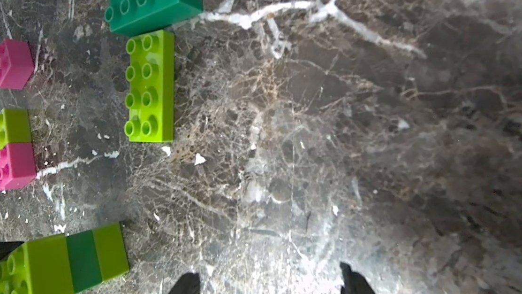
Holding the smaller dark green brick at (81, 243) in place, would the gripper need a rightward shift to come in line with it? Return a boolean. false
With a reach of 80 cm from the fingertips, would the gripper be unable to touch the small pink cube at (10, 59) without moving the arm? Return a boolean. false
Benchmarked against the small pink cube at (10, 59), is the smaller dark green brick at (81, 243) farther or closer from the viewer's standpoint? closer
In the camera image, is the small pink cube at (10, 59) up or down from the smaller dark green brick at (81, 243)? up
